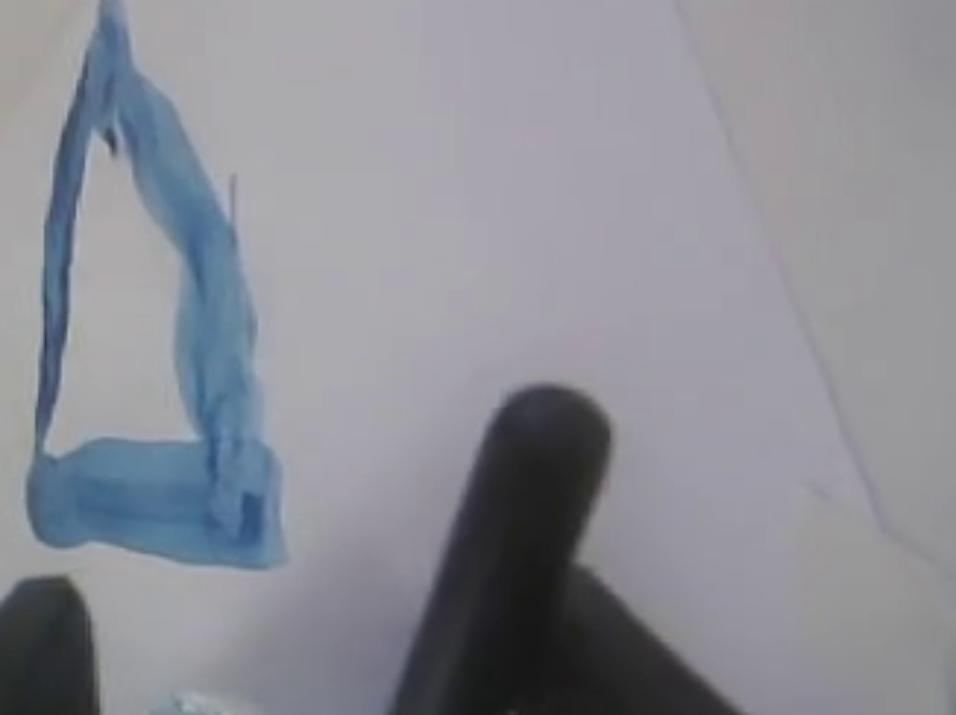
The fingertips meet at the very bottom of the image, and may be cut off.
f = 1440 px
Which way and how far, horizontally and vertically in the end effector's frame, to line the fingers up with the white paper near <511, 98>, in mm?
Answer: Right: 37 mm, then up: 24 mm
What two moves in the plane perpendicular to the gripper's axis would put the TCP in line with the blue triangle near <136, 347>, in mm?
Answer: Left: 31 mm, then down: 55 mm
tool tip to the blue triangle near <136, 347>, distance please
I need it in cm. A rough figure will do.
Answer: 22 cm
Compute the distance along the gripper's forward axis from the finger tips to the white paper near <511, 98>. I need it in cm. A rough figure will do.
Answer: 12 cm
